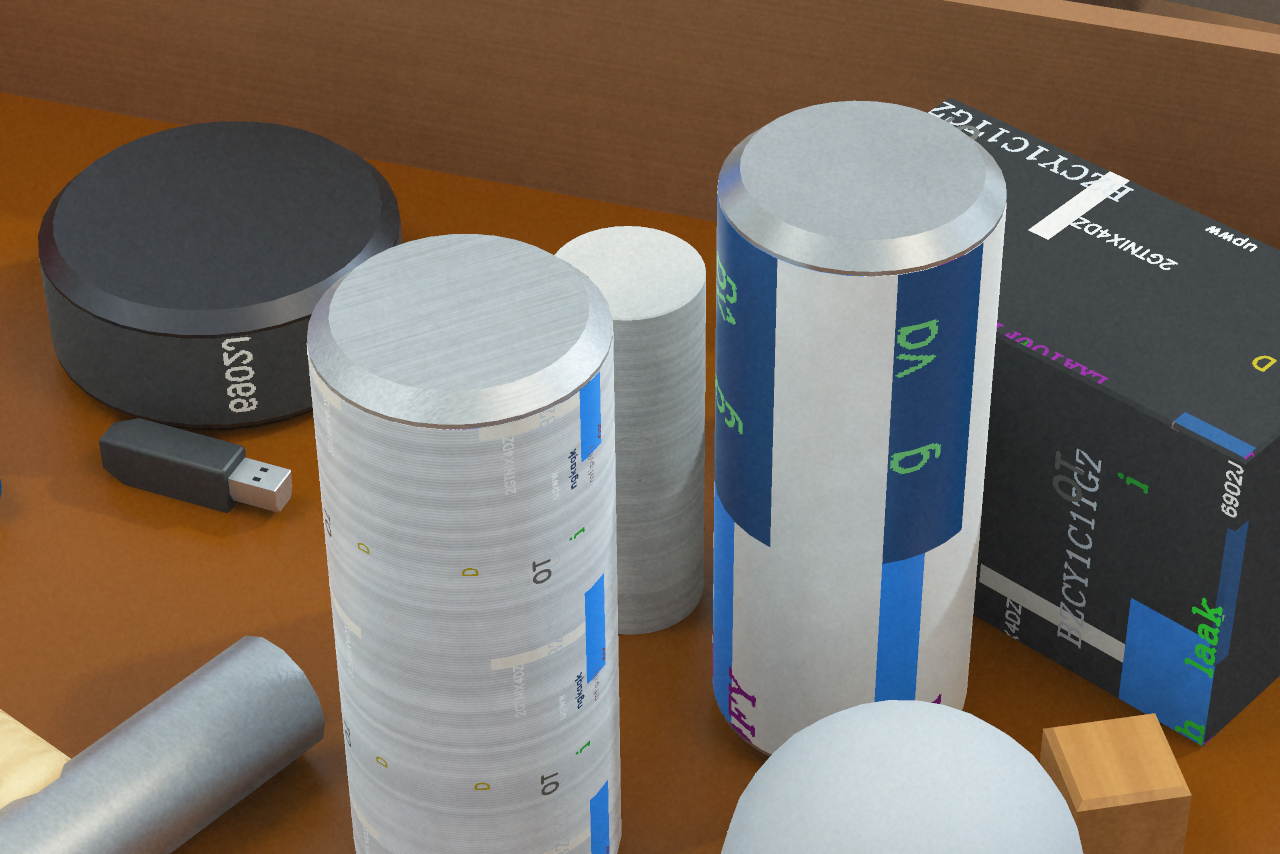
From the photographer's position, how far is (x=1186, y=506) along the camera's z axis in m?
0.609

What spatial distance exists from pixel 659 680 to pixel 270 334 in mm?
124

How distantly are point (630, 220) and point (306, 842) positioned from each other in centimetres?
22.3

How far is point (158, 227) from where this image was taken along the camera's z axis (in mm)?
726

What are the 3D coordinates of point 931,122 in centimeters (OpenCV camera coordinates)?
(5.4, -5.7, 58.0)

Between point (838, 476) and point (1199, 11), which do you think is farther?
point (1199, 11)

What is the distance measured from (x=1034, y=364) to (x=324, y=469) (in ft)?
0.507

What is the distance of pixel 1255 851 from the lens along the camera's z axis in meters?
0.618

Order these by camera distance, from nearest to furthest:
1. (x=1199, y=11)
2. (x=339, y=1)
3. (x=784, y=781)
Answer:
(x=784, y=781) → (x=339, y=1) → (x=1199, y=11)

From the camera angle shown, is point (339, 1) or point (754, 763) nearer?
point (754, 763)

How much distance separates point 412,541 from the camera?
536 mm

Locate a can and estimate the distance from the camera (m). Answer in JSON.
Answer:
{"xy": [850, 412], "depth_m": 0.571}

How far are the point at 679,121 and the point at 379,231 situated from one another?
8.9 centimetres

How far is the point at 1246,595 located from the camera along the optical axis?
2.039 feet

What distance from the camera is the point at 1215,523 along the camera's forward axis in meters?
0.605

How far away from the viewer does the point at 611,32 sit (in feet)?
2.496

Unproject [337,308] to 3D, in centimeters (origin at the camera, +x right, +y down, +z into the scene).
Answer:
(-5.2, -2.0, 53.7)

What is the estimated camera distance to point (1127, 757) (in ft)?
1.989
